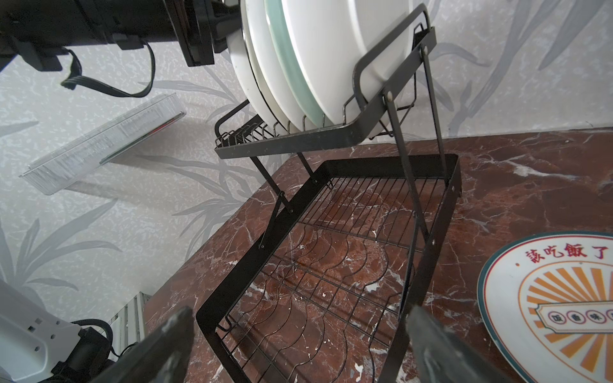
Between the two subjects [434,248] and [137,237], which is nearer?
[434,248]

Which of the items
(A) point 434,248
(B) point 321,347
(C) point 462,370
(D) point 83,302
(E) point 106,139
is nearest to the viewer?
(C) point 462,370

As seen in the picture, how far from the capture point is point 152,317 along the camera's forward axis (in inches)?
21.61

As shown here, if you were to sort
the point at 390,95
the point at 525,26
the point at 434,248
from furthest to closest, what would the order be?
the point at 525,26 > the point at 434,248 > the point at 390,95

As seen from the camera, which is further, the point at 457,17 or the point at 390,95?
the point at 457,17

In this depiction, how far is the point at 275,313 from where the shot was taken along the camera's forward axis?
0.376 meters

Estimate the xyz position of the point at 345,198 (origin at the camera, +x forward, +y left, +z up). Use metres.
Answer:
(0.504, -0.108, -0.013)

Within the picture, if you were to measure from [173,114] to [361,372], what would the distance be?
67.2 centimetres

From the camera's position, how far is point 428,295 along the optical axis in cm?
28.2

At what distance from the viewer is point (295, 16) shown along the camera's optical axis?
140 mm

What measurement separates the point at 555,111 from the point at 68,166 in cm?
97.3

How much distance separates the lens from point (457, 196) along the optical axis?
0.338 m

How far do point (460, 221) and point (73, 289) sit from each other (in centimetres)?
93.3

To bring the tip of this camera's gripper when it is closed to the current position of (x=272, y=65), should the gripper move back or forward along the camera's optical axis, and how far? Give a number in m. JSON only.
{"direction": "forward", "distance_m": 0.076}

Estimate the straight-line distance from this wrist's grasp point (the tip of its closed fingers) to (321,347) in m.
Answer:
0.256

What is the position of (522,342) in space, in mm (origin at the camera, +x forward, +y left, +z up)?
(210, -218, -136)

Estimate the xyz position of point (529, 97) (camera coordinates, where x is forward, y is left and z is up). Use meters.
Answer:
(0.387, -0.415, 0.160)

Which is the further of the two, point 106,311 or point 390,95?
point 106,311

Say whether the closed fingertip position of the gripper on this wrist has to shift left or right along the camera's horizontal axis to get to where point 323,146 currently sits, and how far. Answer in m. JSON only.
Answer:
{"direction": "right", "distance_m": 0.020}

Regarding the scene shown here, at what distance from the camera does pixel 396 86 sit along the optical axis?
0.193 metres

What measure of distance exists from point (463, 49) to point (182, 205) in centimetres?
83.1

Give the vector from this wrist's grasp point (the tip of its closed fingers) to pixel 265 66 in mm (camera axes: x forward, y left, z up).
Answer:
(79, 28, 146)

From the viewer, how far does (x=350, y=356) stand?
27.5cm

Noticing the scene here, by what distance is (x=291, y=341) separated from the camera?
32.7 centimetres

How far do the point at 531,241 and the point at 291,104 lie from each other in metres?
0.319

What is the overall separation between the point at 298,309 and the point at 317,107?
0.309m

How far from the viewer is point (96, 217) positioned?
60.5 cm
